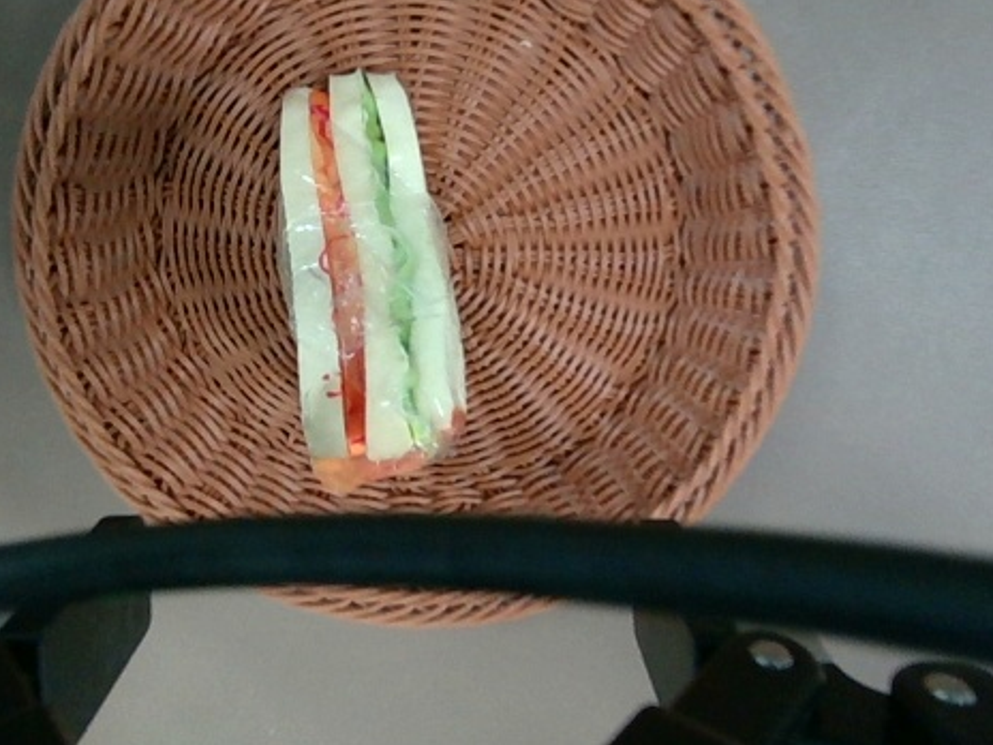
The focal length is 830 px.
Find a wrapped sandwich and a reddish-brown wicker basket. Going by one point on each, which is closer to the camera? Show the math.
Wrapped sandwich: pixel (369, 275), depth ≈ 26.5 cm
Reddish-brown wicker basket: pixel (625, 63), depth ≈ 31.9 cm
Compare the depths: 26.5 < 31.9
Closer to the camera: wrapped sandwich
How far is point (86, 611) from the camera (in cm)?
12.3
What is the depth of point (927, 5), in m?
0.324
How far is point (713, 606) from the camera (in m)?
0.107
